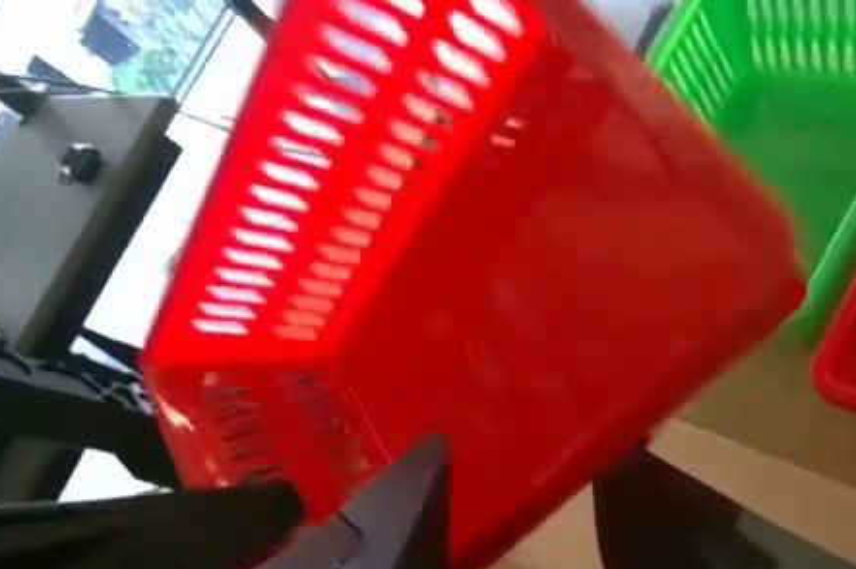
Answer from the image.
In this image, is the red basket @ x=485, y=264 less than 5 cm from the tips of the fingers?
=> No
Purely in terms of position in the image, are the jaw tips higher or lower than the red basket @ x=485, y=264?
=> Lower
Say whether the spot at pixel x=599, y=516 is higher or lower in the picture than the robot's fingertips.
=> Lower
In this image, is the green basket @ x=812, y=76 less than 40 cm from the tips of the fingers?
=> Yes
